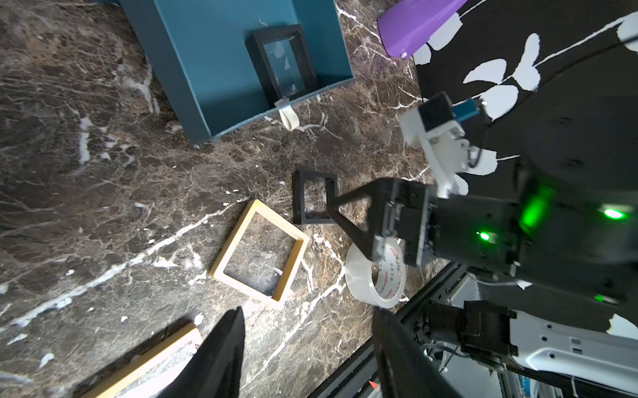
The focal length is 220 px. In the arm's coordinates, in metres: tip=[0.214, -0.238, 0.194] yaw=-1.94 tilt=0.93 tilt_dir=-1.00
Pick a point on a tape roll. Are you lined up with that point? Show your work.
Tape roll: pixel (377, 297)
Going straight down, the gripper lands at: (205, 278)
Gap right in the picture ≈ 0.224 m
Gap up in the picture ≈ -0.036 m
Picture right, in the arm's axes = (cos(yaw), sin(yaw)) = (cos(-1.94), sin(-1.94)) = (-0.361, -0.933)
Picture up, in the arm's axes = (-sin(yaw), cos(yaw)) = (0.933, -0.361)
Move = gap right · picture right + gap up · picture up = 0.224 · (-0.361, -0.933) + (-0.036) · (0.933, -0.361) = (-0.114, -0.196) m
Goal = tip + move = (0.214, -0.238) + (-0.114, -0.196) = (0.100, -0.434) m
Length of the move = √((-0.114)² + (-0.196)²) = 0.227 m
Lined up (within 0.02 m)? 0.227 ≥ 0.02, so no
